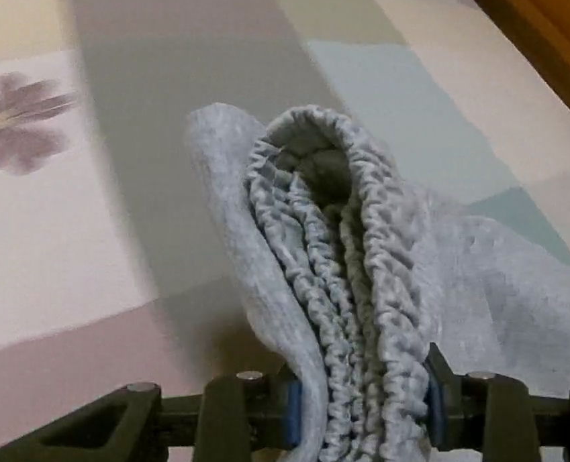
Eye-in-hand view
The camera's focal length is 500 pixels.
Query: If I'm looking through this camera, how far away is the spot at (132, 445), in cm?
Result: 7.5 centimetres
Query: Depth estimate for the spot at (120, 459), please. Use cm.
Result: 7.0 centimetres
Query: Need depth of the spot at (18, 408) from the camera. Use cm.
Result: 22.5 centimetres
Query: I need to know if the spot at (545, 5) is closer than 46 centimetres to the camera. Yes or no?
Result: no
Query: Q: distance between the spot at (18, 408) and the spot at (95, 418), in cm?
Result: 18.7 centimetres
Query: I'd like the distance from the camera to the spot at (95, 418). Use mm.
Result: 84 millimetres
